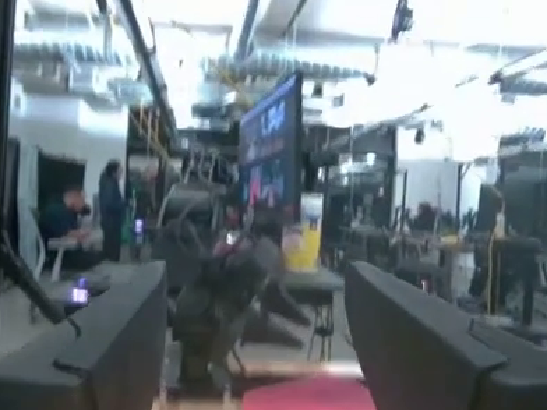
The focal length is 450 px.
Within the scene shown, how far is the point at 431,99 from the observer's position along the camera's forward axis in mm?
5086

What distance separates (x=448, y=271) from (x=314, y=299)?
4.334 meters

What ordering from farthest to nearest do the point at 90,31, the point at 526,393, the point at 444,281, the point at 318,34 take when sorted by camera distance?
1. the point at 444,281
2. the point at 318,34
3. the point at 90,31
4. the point at 526,393

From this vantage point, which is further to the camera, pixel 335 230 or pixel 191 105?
pixel 335 230

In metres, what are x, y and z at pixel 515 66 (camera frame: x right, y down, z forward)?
(2.322, -1.348, 4.678)

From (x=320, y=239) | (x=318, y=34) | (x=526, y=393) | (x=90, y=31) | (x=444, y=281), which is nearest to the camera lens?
(x=526, y=393)

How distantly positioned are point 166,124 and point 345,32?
1964 mm

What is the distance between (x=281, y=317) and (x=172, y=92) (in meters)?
4.324

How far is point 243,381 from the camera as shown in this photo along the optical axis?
0.797 m

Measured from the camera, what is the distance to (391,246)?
17.125 ft

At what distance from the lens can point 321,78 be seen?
485.9 cm

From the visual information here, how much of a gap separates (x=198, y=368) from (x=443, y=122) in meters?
5.089

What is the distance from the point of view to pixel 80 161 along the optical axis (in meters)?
4.461

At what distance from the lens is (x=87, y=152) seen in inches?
176.62

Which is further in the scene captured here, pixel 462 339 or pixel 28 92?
pixel 28 92

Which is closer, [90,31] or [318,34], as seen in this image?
[90,31]

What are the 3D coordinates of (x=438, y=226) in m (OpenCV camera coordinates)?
(1.774, 0.234, 5.176)

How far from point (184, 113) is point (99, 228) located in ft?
4.899

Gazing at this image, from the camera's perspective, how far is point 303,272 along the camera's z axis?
1264mm

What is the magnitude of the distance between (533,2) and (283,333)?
14.440 ft

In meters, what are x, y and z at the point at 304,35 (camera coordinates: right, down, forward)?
(0.293, -1.657, 4.485)

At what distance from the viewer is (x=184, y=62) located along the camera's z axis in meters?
4.477

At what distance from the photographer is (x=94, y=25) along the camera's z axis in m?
4.102
